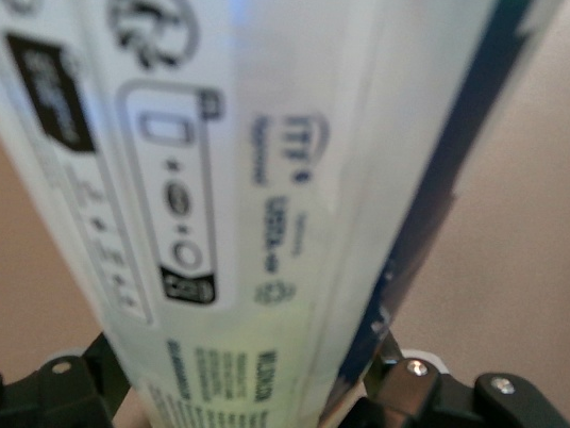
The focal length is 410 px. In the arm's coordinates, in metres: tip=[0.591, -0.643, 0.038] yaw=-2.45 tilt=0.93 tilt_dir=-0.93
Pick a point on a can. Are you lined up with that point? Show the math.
Can: at (254, 130)
Going straight down, the gripper lands at: (251, 375)
Offset right in the image ≈ 0.001 m
Offset up in the image ≈ -0.035 m, ignoring height (the point only appears above the landing spot because of the viewpoint)
Image right, in the arm's axes = (cos(yaw), sin(yaw)) = (cos(-2.45), sin(-2.45)) = (-0.770, -0.638)
Image up, in the arm's axes = (-sin(yaw), cos(yaw)) = (0.638, -0.770)
Move = offset right × image right + offset up × image up = 0.001 × (-0.770, -0.638) + (-0.035) × (0.638, -0.770) = (-0.023, 0.026) m
New position = tip + move = (0.591, -0.643) + (-0.023, 0.026) = (0.568, -0.617) m
Length of the move = √((-0.023)² + 0.026²) = 0.035 m
Lined up (within 0.02 m)? 0.035 ≥ 0.02, so no
